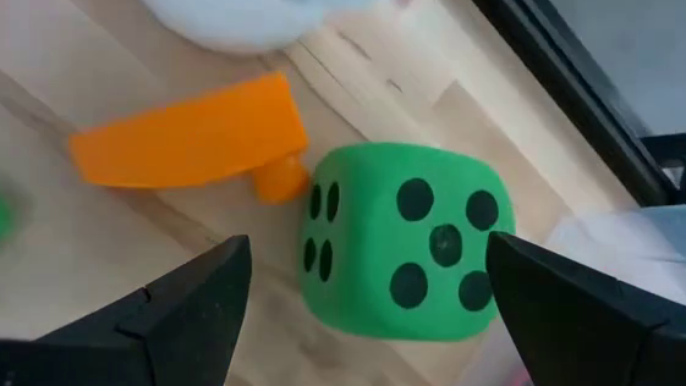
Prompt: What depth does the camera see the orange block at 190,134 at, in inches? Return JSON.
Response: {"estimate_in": 6.8}

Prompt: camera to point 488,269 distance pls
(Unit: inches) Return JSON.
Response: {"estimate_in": 4.3}

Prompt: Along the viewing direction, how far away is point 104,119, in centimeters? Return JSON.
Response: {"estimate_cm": 19.0}

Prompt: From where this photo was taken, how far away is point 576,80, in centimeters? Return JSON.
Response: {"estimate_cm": 28.4}

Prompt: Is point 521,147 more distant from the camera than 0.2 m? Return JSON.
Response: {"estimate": true}

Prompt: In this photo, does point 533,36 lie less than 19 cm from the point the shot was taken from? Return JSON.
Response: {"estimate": false}

